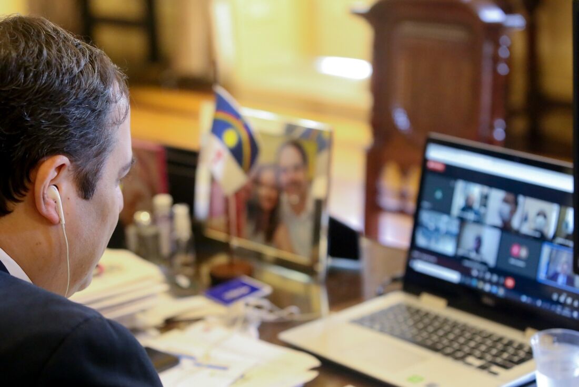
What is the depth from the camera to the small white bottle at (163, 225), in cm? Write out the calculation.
Opposite edges: (163, 193), (163, 258)
True span across the line of sight ≈ 9.0 cm
Span in the image = 258 - 193 = 65 px
Focal length ≈ 1820 px
Distance = focal length × true span / span in the image = 1820 × 9.0 / 65 = 252.0 cm
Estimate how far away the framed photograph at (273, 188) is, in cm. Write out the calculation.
Opposite edges: (271, 113), (272, 261)
True span across the line of sight ≈ 20.0 cm
Span in the image = √((272 - 271)² + (261 - 113)²) = 148 px
Distance = focal length × true span / span in the image = 1820 × 20.0 / 148 = 245.9 cm
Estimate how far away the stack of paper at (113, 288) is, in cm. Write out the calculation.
Opposite edges: (147, 260), (105, 316)
True span across the line of sight ≈ 8.8 cm
Span in the image = √((147 - 105)² + (316 - 260)²) = 70 px
Distance = focal length × true span / span in the image = 1820 × 8.8 / 70 = 228.8 cm
